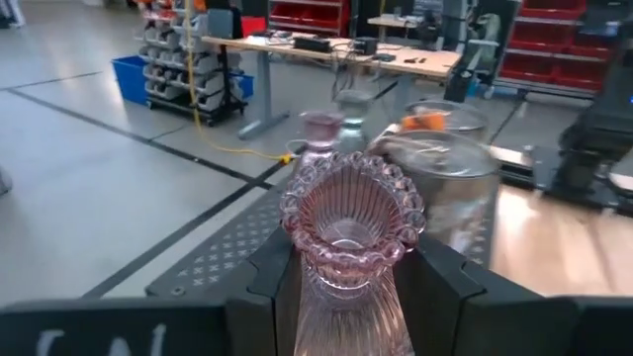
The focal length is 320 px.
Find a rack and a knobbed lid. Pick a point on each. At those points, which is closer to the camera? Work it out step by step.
Rack: pixel (161, 35), depth ≈ 269.0 cm
Knobbed lid: pixel (440, 153), depth ≈ 21.7 cm
Compare the depths: 21.7 < 269.0
Closer to the camera: knobbed lid
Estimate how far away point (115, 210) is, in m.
1.836
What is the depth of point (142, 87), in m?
3.138
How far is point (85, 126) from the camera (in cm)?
277.0
